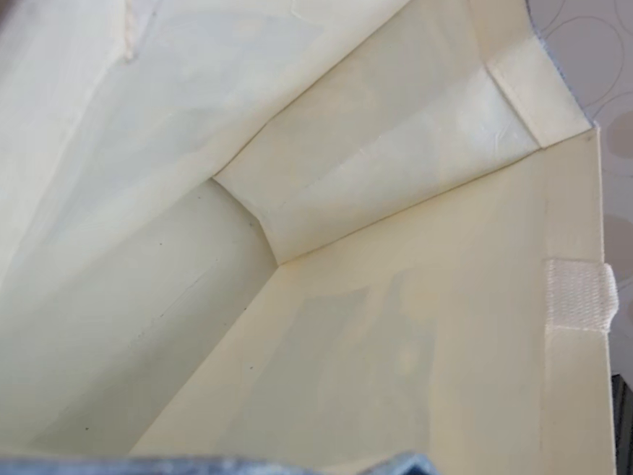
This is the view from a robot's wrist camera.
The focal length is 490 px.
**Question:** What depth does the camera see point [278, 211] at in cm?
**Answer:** 40.3

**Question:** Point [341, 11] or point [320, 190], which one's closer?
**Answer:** point [341, 11]

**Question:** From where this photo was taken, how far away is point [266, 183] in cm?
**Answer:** 39.4

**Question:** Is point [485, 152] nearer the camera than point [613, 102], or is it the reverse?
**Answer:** point [485, 152]

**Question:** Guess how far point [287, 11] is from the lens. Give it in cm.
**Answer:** 22.3

